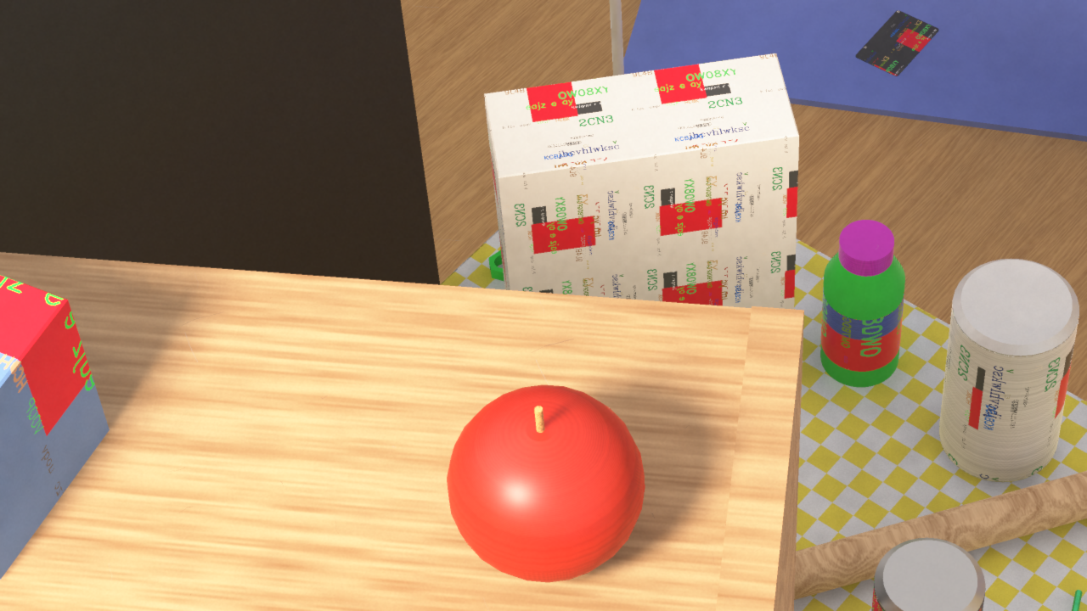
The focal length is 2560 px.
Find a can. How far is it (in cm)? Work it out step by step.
Pixel: (1007, 369)
Edge pixels: (946, 360), (1067, 380)
Size in the image = √((1067 − 946)² + (380 − 360)²) = 123 px
True size ≈ 6.5 cm
Depth = focal length × true size ÷ size in the image = 2560 × 6.5 ÷ 123 = 135.3 cm
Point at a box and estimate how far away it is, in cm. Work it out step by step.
Pixel: (650, 185)
Edge pixels: (496, 212), (798, 179)
Size in the image = √((798 − 496)² + (212 − 179)²) = 304 px
True size ≈ 15.8 cm
Depth = focal length × true size ÷ size in the image = 2560 × 15.8 ÷ 304 = 133.1 cm
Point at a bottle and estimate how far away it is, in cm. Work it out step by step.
Pixel: (862, 306)
Edge pixels: (823, 300), (902, 306)
Size in the image = √((902 − 823)² + (306 − 300)²) = 79 px
True size ≈ 4.4 cm
Depth = focal length × true size ÷ size in the image = 2560 × 4.4 ÷ 79 = 142.6 cm
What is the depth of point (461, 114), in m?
2.739
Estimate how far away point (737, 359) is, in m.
0.849
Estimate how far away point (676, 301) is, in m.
1.399
